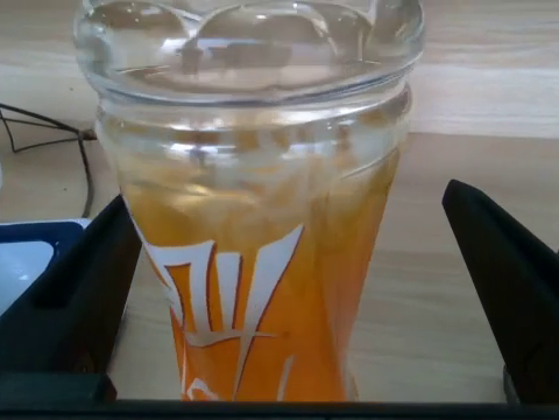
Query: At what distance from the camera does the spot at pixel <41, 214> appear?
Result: 34.3 cm
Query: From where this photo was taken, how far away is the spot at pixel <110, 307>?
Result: 9.0 cm
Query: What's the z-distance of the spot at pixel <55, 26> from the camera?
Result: 47.3 cm
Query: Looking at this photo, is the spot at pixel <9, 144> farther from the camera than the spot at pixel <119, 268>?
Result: Yes
